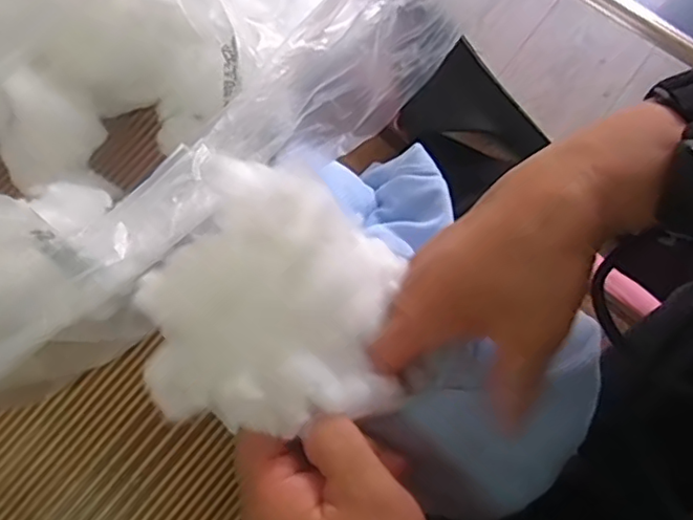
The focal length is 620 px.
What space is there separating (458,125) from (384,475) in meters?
0.319

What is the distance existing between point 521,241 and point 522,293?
0.021m

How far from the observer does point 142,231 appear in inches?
11.84

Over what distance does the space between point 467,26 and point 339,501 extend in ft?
3.598

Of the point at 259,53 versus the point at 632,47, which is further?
the point at 632,47

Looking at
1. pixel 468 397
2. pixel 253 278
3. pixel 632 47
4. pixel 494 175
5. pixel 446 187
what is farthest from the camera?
pixel 632 47

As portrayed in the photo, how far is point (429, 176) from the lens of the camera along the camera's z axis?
44.6 cm

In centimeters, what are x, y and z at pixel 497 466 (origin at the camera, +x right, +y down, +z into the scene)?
(7.4, 10.0, 30.0)

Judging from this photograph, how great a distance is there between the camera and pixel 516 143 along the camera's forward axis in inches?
18.99

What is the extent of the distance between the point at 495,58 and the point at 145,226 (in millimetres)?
1017

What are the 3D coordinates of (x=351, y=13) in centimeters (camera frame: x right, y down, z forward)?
(0.3, -15.2, 37.9)

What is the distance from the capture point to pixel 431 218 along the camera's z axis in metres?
0.429

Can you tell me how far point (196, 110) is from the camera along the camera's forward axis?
468mm

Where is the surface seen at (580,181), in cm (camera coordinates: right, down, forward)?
(9.2, -3.1, 24.3)

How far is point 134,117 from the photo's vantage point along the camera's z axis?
0.503 metres

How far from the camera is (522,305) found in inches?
9.83

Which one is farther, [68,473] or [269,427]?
[68,473]

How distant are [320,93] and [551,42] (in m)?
0.940

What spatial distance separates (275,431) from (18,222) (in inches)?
6.24

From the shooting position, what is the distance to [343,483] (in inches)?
9.30

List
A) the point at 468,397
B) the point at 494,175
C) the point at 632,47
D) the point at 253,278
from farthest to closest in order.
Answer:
the point at 632,47, the point at 494,175, the point at 468,397, the point at 253,278

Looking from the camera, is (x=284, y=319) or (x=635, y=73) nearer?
(x=284, y=319)

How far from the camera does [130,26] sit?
418 millimetres
